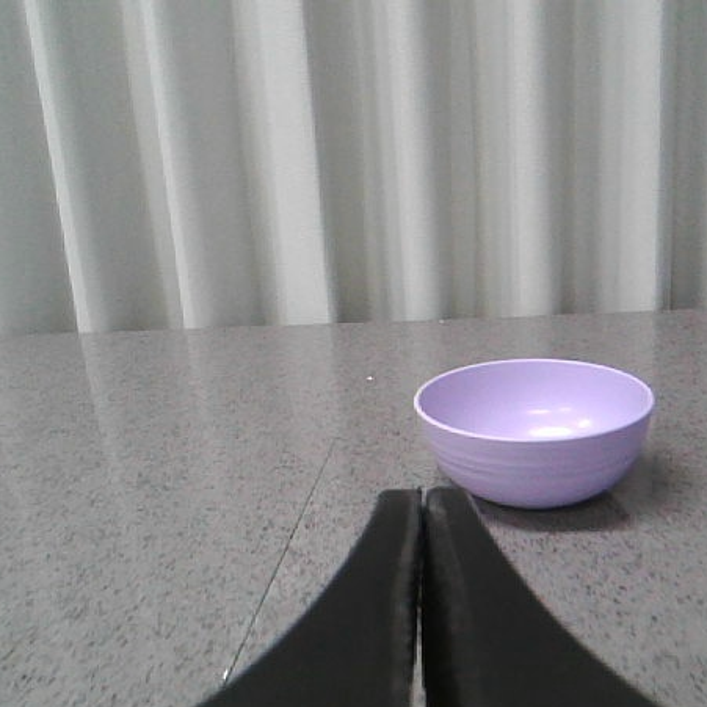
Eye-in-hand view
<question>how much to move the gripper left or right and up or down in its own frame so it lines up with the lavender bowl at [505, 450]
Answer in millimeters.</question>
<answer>Right: 41mm / down: 111mm</answer>
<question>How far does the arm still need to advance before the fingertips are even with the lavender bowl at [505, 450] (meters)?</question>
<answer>0.234m</answer>
